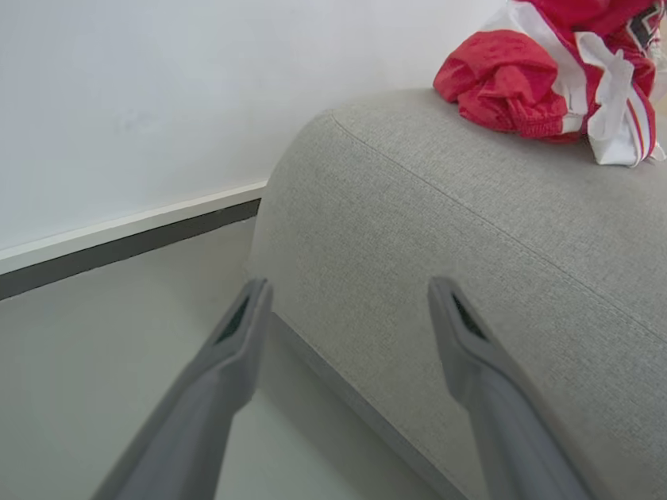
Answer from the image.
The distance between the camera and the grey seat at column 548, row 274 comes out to 27.4cm.
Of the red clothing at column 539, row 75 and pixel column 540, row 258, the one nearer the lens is pixel column 540, row 258.
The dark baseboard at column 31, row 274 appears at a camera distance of 49.2cm.
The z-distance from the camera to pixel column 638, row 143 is 35.7cm.
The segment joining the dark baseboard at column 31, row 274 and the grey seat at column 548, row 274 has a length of 58.5cm.
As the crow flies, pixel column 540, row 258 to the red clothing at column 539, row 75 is 17.0cm.
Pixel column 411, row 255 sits 31.5cm from the camera.
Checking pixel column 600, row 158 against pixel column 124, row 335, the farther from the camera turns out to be pixel column 124, row 335.
